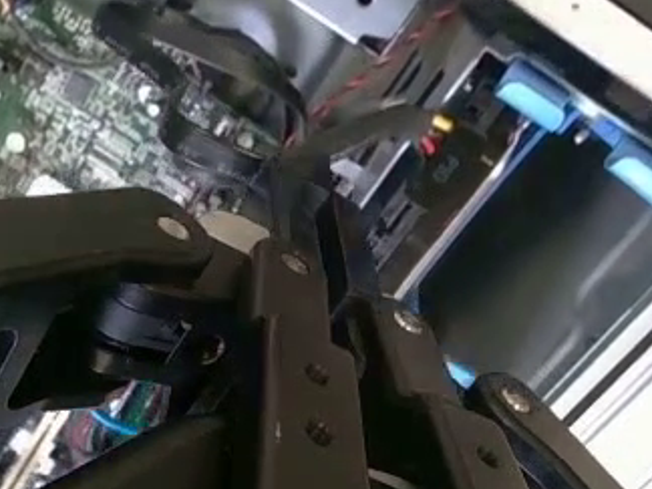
From this vantage point, how far off is the surface at <202, 455>?
A: 86 mm B: 58 mm
A
What is the depth value of the surface at <363, 310>?
A: 131 mm B: 269 mm
A
what is distance of the surface at <95, 159> to the camera
A: 658 mm B: 347 mm
B
